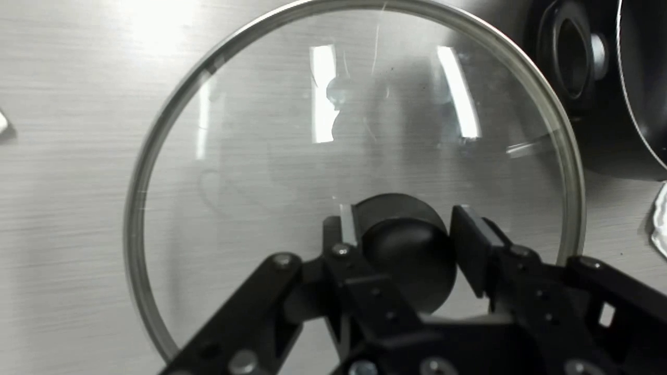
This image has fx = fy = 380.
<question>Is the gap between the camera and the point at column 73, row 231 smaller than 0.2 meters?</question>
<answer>nope</answer>
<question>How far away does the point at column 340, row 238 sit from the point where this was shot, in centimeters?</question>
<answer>14.2 centimeters</answer>
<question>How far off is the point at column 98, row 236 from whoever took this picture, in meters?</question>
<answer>0.268 meters</answer>
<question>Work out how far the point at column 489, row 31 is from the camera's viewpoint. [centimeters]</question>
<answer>19.2 centimeters</answer>
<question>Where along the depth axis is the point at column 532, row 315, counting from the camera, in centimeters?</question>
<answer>9.1 centimeters</answer>
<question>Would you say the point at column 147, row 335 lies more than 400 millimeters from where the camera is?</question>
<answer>nope</answer>
